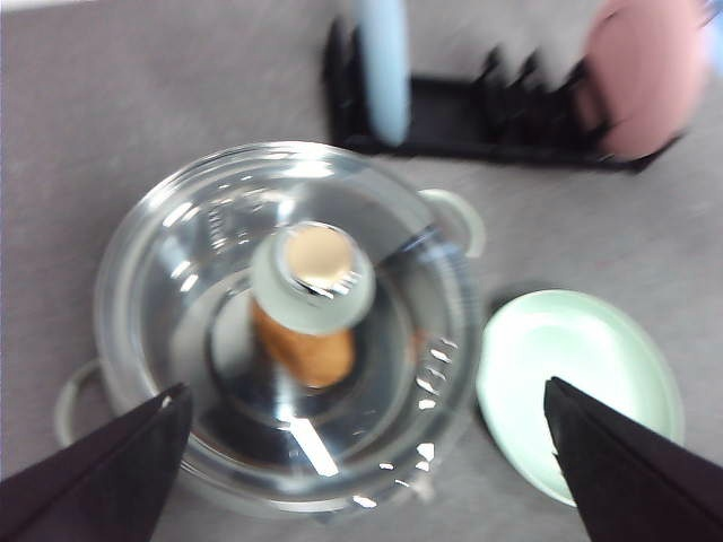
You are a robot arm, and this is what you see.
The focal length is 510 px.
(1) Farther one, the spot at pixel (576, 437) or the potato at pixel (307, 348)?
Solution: the potato at pixel (307, 348)
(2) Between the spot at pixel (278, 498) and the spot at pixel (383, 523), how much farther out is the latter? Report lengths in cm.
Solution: 14.1 centimetres
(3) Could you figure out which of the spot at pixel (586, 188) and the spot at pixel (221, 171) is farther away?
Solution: the spot at pixel (586, 188)
